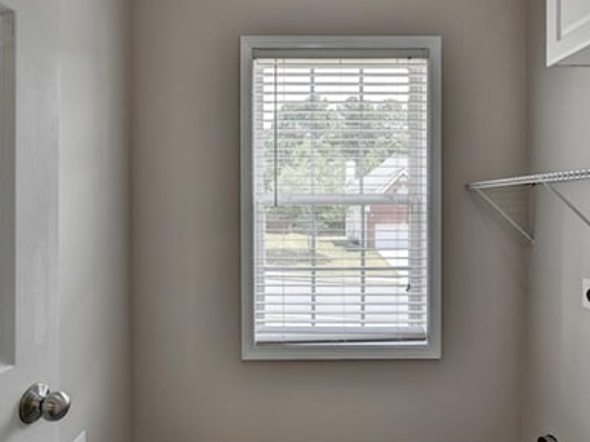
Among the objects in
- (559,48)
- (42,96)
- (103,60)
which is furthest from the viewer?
(103,60)

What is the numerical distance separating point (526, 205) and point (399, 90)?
75 cm

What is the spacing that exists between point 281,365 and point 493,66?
5.31 feet

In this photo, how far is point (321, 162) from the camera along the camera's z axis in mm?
2374

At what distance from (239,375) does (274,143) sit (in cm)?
103

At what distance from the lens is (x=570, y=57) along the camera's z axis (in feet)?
5.32

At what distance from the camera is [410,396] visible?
244 cm

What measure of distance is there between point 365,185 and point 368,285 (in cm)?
44

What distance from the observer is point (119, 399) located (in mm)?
2237

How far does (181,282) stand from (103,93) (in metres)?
0.87

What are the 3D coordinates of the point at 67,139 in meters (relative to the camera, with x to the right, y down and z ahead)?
(-0.71, -0.26, 1.69)

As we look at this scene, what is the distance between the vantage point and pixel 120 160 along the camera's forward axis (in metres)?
2.24

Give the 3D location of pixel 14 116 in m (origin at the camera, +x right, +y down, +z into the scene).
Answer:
(-0.45, -0.17, 0.87)

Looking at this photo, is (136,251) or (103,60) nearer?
(103,60)

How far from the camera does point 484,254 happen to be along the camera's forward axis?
244 centimetres

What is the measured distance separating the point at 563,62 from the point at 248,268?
4.65 ft

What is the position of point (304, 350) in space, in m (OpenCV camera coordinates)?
(0.04, 0.56, 2.38)

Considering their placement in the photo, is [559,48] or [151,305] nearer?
[559,48]

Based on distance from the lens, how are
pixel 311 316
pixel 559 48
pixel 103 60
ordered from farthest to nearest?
1. pixel 311 316
2. pixel 103 60
3. pixel 559 48

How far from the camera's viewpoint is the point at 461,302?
8.02 feet

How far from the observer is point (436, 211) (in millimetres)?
2390

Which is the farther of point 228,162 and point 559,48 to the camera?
point 228,162

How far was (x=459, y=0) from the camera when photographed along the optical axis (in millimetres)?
2399
